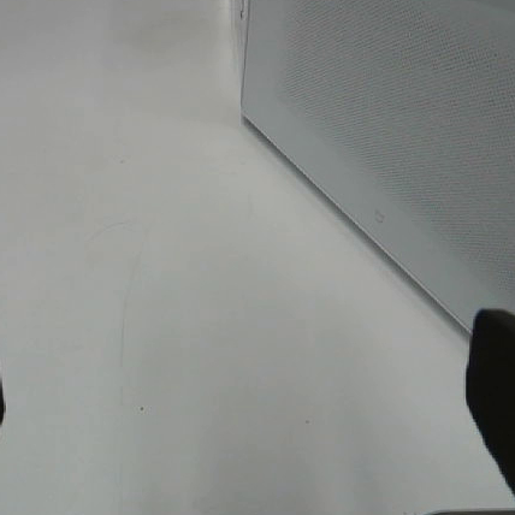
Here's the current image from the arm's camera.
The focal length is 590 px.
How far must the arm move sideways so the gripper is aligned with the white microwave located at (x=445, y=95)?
right: 12.2 cm
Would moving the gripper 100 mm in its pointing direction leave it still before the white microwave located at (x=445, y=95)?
yes
